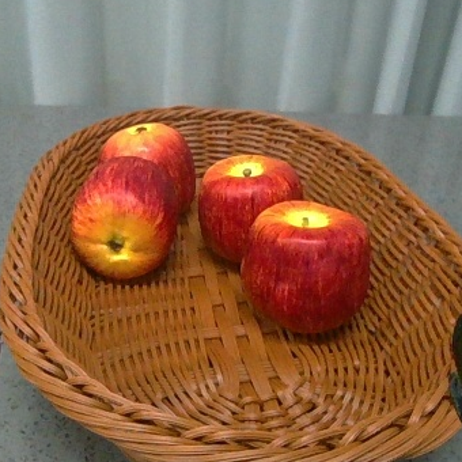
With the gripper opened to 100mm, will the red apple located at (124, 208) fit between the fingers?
Yes
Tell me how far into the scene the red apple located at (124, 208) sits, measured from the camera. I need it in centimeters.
31.1
